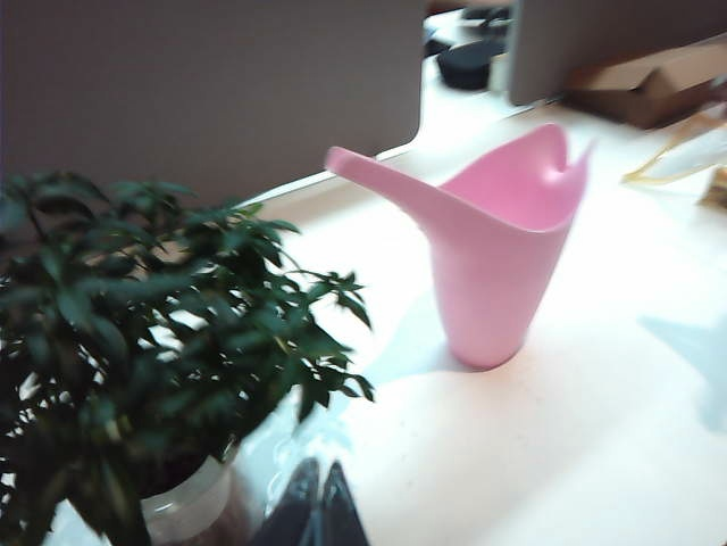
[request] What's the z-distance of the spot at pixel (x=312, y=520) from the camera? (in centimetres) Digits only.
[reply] 9.2
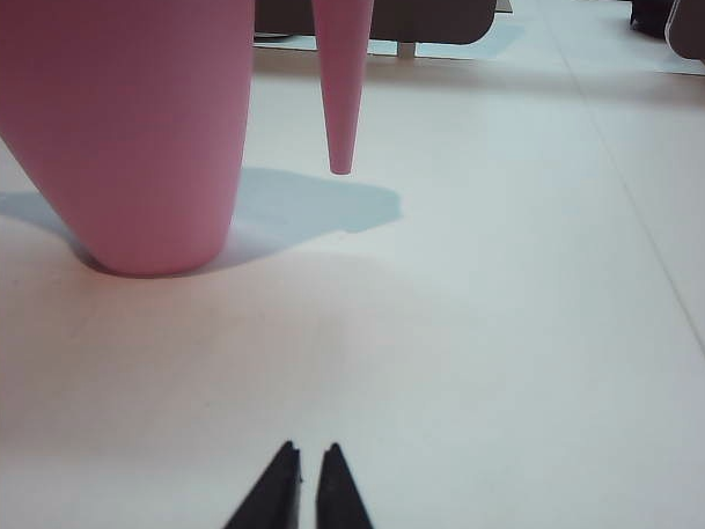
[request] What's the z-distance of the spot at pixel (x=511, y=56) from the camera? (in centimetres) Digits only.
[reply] 68.7
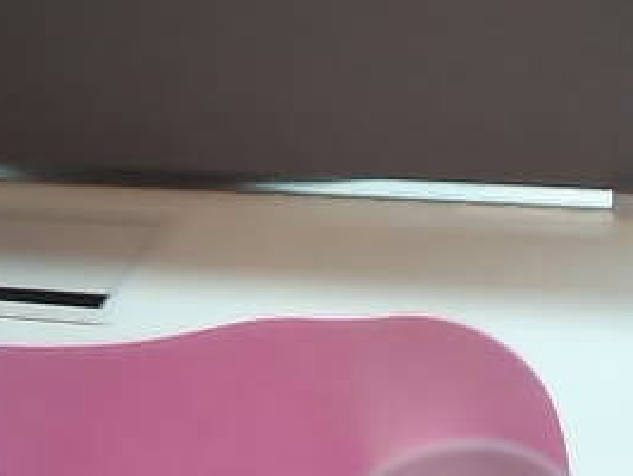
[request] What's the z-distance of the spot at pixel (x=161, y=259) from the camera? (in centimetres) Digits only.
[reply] 75.5
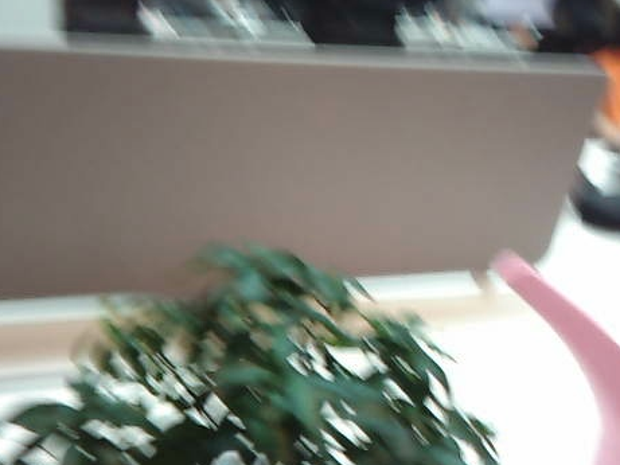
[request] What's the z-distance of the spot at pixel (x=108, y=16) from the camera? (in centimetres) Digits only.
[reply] 214.8
